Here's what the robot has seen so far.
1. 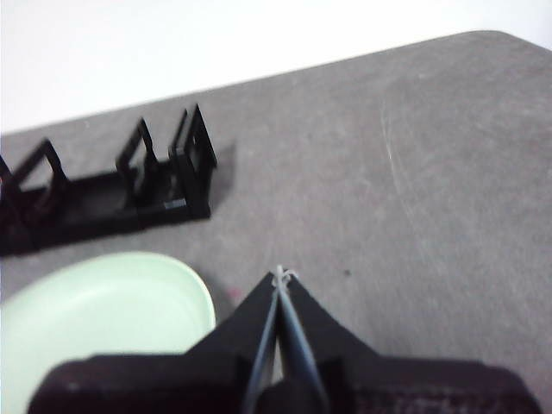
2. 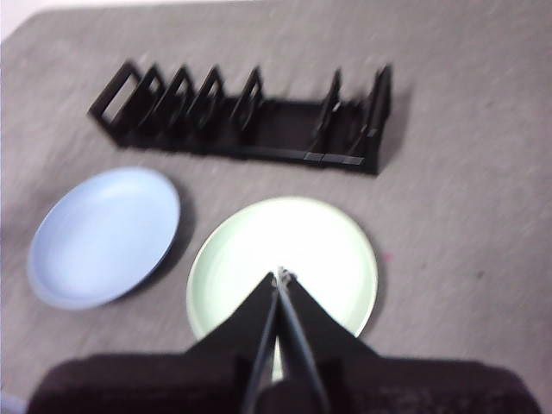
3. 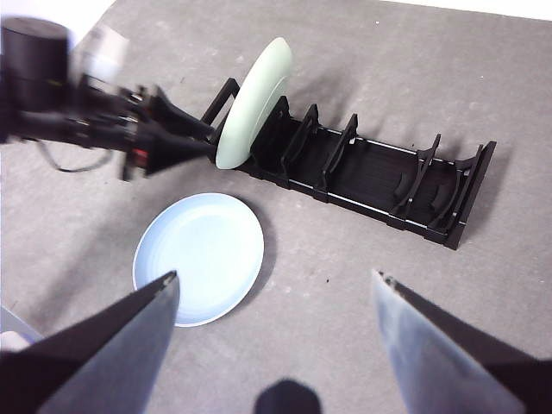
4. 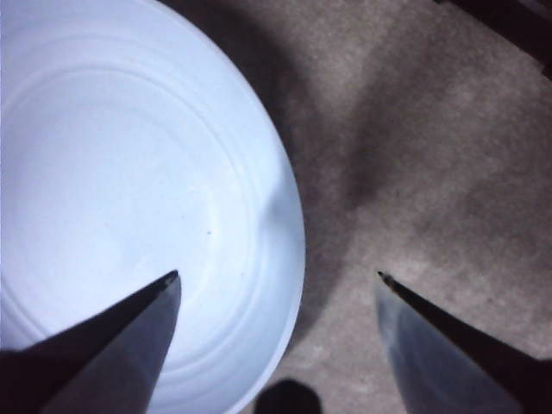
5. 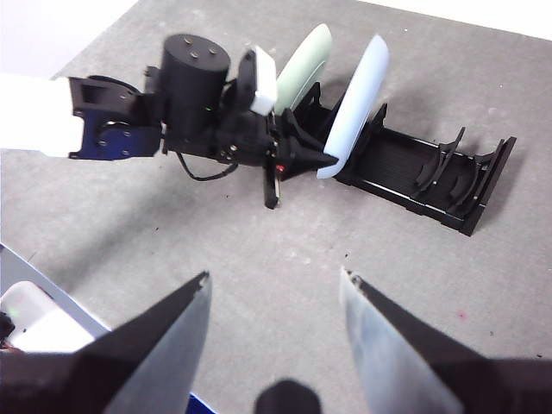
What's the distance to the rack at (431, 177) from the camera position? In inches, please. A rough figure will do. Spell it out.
Twenty-two inches
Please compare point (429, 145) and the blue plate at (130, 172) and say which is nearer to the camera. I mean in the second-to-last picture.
Point (429, 145)
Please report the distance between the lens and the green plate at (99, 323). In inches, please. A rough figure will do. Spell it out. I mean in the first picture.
Twelve inches
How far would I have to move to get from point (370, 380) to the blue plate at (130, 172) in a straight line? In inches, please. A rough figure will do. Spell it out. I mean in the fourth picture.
Six inches
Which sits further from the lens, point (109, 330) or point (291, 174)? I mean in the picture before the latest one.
Point (291, 174)
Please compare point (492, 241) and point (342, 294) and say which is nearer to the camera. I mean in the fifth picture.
Point (342, 294)
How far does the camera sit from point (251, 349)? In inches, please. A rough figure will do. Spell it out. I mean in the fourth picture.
Seven inches
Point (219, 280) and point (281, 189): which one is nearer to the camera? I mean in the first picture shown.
Point (219, 280)
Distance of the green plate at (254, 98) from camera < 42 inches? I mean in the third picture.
Yep
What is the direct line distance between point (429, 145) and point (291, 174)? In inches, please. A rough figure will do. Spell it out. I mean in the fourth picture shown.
Two inches
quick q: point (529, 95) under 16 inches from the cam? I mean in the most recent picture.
Nope
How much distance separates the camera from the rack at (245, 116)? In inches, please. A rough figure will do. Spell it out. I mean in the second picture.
Twenty-two inches
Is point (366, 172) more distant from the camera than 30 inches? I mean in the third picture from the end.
Nope
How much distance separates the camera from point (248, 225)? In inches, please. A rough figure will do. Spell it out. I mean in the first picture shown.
Fifteen inches
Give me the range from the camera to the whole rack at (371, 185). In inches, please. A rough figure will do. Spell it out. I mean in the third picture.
Twenty-two inches
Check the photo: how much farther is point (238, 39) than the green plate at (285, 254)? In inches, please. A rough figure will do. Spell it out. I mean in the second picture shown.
Ten inches
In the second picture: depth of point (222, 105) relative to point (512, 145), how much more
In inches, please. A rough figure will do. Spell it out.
Five inches
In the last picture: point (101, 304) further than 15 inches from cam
Yep
